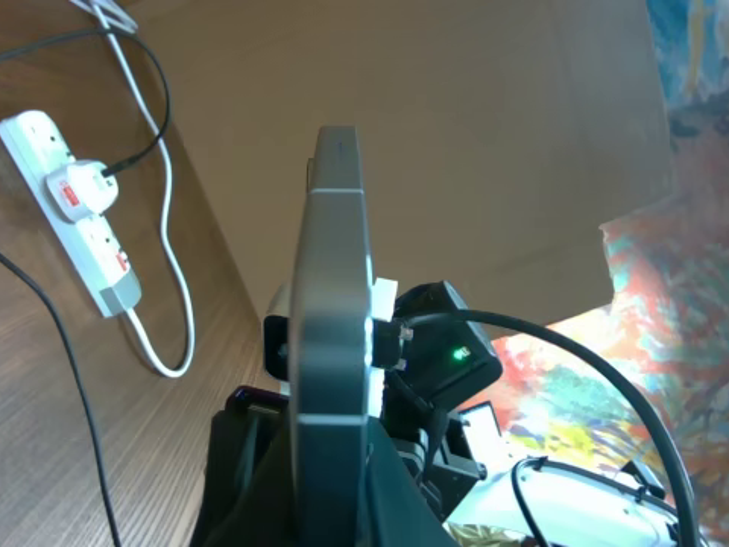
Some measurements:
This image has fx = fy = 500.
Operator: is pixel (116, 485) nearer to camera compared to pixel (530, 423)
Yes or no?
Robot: Yes
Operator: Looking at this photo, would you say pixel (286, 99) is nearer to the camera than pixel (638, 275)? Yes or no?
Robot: Yes
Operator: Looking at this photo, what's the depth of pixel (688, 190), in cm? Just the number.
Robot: 236.6
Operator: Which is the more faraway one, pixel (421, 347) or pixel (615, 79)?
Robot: pixel (615, 79)
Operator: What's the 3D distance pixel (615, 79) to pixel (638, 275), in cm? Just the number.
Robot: 194.3
